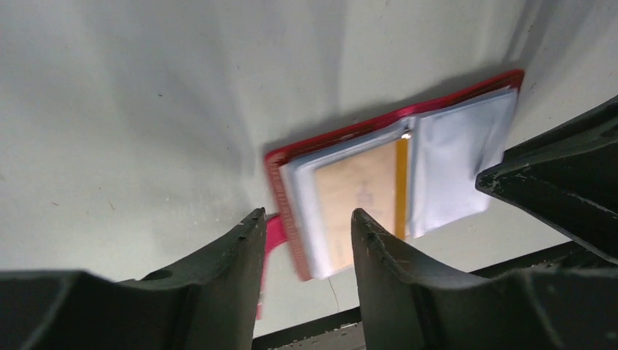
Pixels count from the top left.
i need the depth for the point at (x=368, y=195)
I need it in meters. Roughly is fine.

The point at (x=368, y=195) lies at roughly 0.18 meters from the camera.

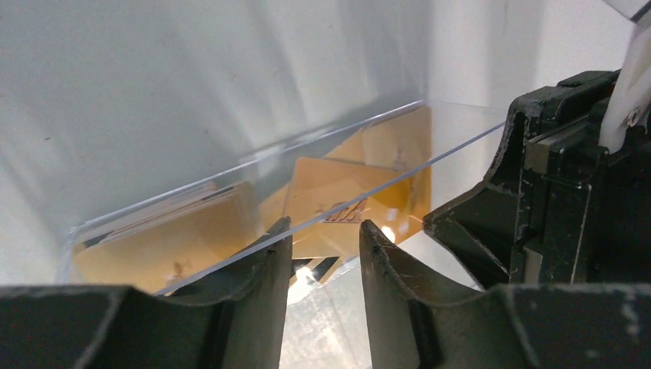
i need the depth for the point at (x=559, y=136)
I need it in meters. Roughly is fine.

The point at (x=559, y=136) lies at roughly 0.10 meters from the camera.

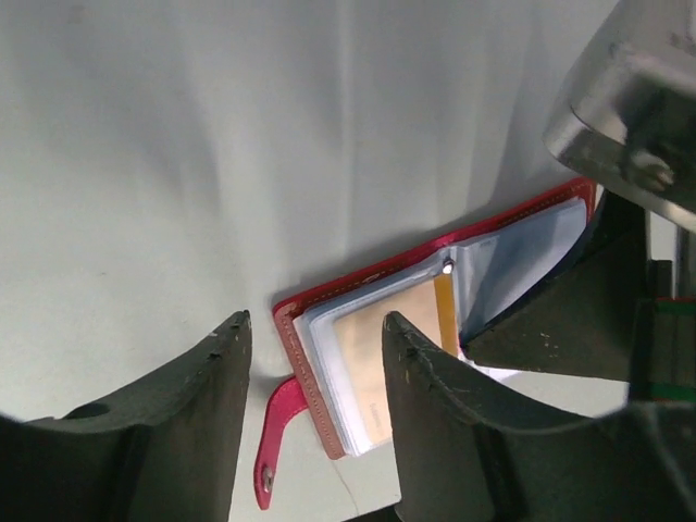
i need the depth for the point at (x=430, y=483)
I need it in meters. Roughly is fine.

The point at (x=430, y=483) lies at roughly 0.09 meters from the camera.

